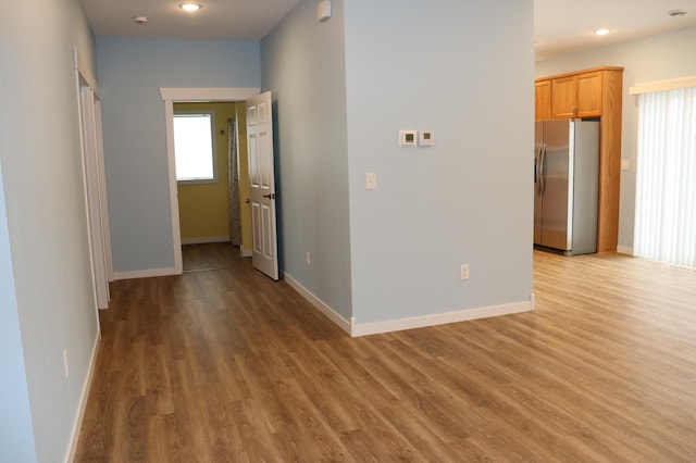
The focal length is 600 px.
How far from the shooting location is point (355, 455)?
2613 mm

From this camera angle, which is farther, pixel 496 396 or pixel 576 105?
pixel 576 105

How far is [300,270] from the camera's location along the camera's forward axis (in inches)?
221

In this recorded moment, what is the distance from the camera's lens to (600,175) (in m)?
7.26

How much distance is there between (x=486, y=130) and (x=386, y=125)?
2.72 ft

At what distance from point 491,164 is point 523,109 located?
51 cm

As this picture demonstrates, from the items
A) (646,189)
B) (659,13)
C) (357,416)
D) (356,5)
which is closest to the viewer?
(357,416)

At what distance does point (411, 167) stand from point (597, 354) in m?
1.75

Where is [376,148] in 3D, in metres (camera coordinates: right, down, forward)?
(0.20, -0.58, 4.19)

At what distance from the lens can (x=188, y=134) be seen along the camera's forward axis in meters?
9.16

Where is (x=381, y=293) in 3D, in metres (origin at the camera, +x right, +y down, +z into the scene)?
(0.24, 0.45, 4.32)

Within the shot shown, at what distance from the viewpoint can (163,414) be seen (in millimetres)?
3076

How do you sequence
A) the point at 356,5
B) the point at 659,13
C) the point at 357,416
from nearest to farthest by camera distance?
the point at 357,416 → the point at 356,5 → the point at 659,13

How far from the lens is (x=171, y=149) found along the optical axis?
6582 mm

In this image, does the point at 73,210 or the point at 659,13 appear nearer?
the point at 73,210

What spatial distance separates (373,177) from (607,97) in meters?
4.26

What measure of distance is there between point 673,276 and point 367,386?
13.4 ft

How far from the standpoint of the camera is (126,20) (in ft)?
17.9

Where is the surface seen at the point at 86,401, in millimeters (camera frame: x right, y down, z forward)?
(-1408, 916, 3211)

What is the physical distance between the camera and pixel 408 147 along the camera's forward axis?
4281 mm

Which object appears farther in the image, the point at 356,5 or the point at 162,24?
the point at 162,24

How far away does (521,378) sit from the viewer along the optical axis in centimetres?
341

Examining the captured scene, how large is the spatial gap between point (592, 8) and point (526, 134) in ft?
5.27
